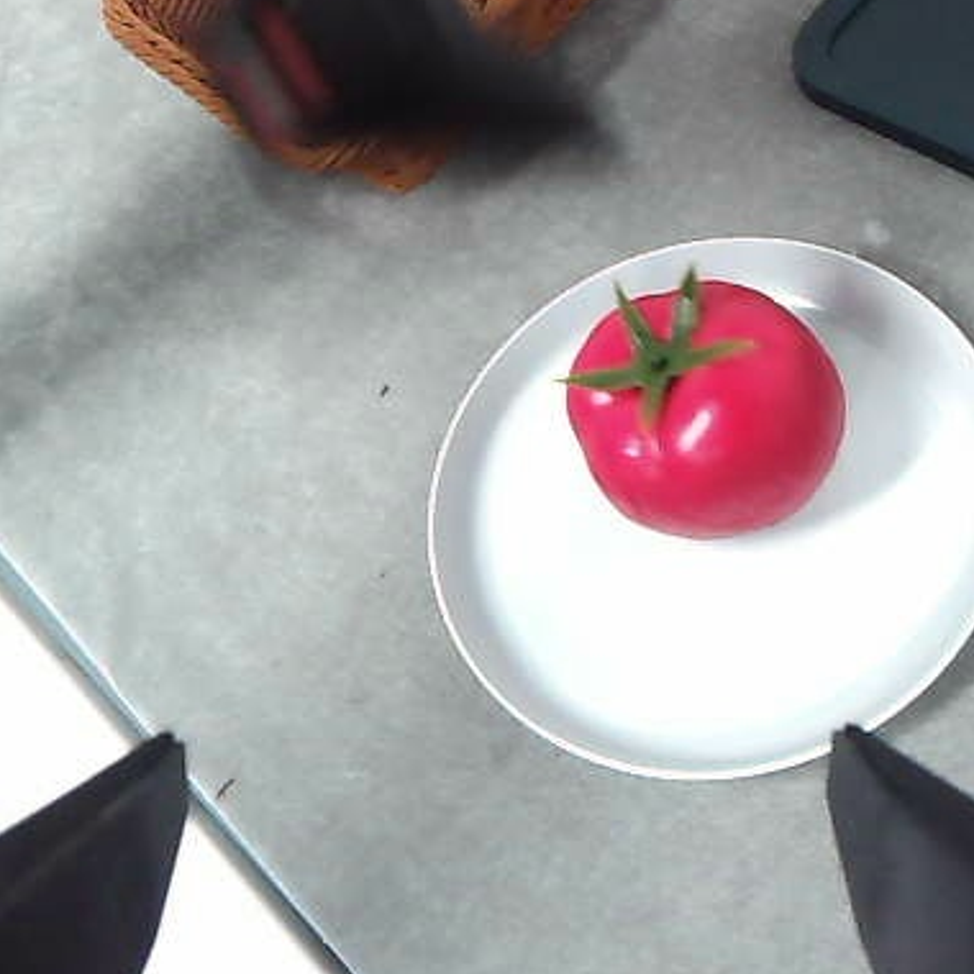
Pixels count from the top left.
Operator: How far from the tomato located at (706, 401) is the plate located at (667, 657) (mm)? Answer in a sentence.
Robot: The actual distance between the plate located at (667, 657) and the tomato located at (706, 401) is close to 89 mm.
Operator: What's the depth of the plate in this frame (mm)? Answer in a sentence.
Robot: The distance between the lens and the plate is 364 mm.
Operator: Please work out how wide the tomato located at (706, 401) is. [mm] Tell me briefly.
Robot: The tomato located at (706, 401) is approximately 82 mm in width.
